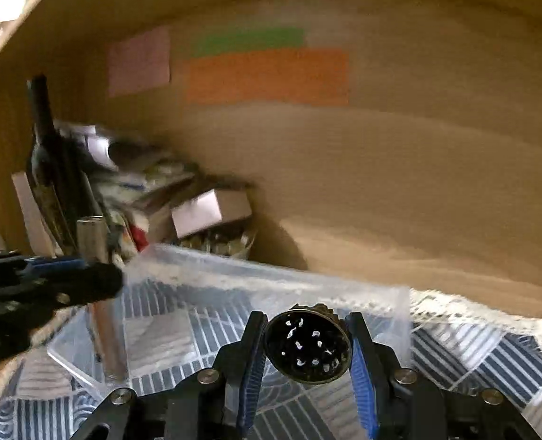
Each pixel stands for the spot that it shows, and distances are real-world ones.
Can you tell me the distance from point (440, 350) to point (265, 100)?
0.323m

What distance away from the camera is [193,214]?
0.328 m

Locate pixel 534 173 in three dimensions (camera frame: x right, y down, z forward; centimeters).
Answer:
(26.2, -5.7, 20.3)

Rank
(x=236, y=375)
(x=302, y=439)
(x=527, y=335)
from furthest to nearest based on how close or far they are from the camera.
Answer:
(x=527, y=335) > (x=302, y=439) > (x=236, y=375)

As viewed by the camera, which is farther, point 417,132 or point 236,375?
point 417,132

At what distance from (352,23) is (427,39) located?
0.073 metres

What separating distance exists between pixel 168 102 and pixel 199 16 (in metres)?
0.127

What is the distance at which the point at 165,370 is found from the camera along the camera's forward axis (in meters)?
0.232

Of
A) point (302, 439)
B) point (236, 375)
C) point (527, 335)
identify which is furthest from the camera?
point (527, 335)

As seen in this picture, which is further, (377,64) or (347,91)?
(347,91)

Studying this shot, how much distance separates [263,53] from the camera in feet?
0.936

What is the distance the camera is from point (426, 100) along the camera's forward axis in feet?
0.771

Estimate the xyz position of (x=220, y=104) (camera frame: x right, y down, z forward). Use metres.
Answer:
(-0.064, -0.143, 0.336)

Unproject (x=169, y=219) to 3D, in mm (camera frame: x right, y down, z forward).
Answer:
(-126, -2, 346)

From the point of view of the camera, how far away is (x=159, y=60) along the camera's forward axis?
34.1cm

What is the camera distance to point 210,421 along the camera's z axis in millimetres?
62

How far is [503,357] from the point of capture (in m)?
0.189

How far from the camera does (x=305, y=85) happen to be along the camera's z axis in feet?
0.931

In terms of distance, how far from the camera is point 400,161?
0.900 feet

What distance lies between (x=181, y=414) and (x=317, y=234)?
0.309m

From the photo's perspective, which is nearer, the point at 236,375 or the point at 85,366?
the point at 236,375

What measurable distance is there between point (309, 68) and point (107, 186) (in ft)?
0.870

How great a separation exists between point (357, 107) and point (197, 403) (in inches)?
11.17
